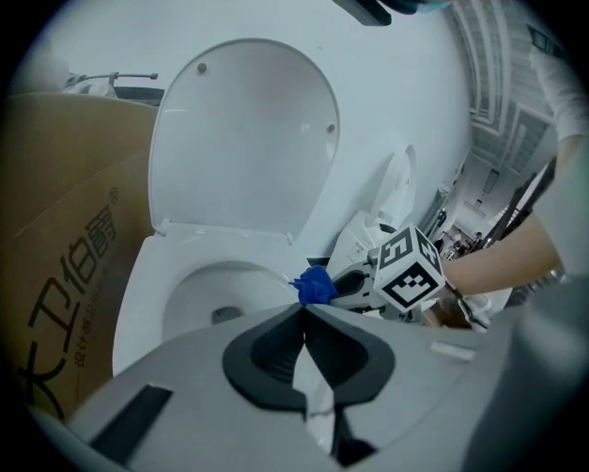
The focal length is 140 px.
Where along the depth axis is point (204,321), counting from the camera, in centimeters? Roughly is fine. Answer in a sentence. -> The distance from the camera to point (204,321) is 30 centimeters.
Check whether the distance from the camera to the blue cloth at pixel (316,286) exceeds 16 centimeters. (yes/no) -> Yes
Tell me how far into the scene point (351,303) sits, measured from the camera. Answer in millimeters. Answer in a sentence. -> In this image, the depth of point (351,303) is roughly 199 millimeters.
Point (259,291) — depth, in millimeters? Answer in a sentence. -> The distance from the camera to point (259,291) is 383 millimeters.
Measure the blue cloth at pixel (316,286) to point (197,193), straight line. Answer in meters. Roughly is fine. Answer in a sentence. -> Measured in 3D, the distance from the blue cloth at pixel (316,286) to point (197,193) is 0.28 meters.
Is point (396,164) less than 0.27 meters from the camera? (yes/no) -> No
